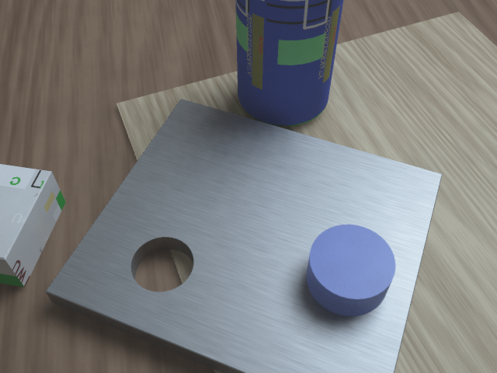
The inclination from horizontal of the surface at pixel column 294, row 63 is 90 degrees.
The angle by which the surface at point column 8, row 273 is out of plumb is 0 degrees.
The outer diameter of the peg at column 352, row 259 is 1.7 in.
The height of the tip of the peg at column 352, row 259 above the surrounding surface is 0.8 in.
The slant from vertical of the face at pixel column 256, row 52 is 0 degrees.
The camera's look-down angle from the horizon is 52 degrees.
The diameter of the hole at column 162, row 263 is 1.4 in.
